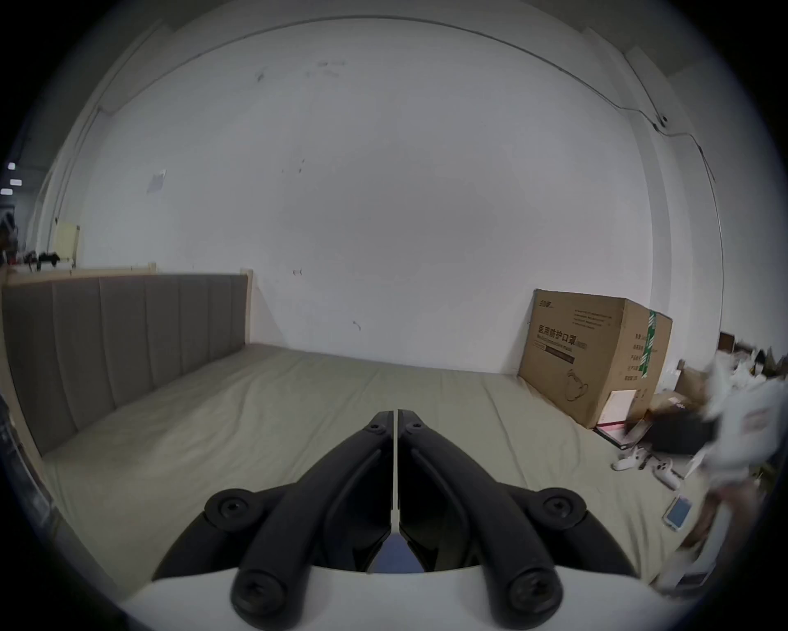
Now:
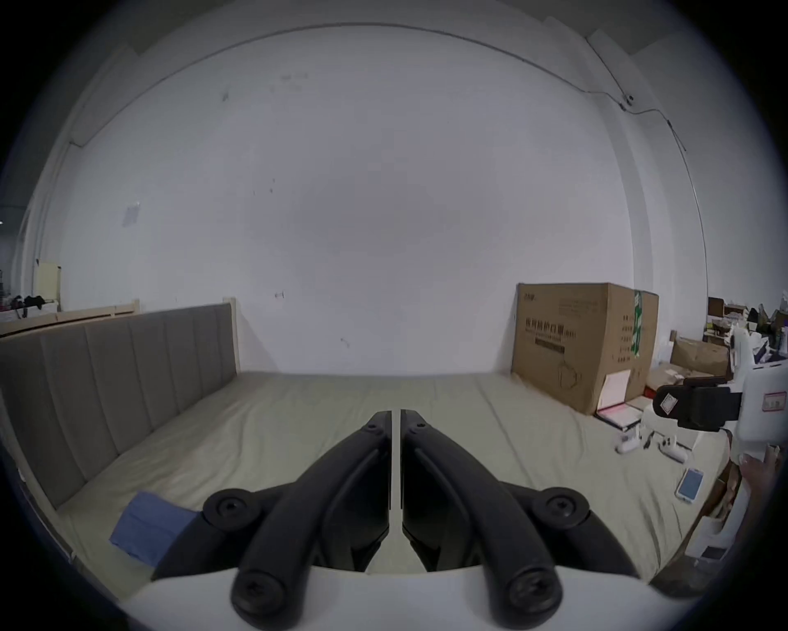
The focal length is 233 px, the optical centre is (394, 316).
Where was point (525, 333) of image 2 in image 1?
[536, 339]
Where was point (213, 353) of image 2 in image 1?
[224, 321]
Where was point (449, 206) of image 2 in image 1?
[476, 203]
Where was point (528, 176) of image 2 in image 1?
[556, 183]
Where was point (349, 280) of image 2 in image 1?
[368, 264]
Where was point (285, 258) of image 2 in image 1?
[307, 236]
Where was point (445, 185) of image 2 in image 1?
[473, 181]
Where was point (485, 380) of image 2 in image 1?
[491, 380]
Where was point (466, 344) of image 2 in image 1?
[476, 342]
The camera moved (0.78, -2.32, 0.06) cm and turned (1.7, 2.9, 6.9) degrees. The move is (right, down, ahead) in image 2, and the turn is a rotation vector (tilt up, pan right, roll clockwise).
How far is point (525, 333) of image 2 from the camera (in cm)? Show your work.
In image 1: (536, 339)
Lens distortion: too large to triangulate
Depth by eye ≈ 111.9 cm
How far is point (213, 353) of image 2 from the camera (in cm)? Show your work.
In image 1: (224, 321)
Lens distortion: too large to triangulate
Depth by eye ≈ 80.0 cm
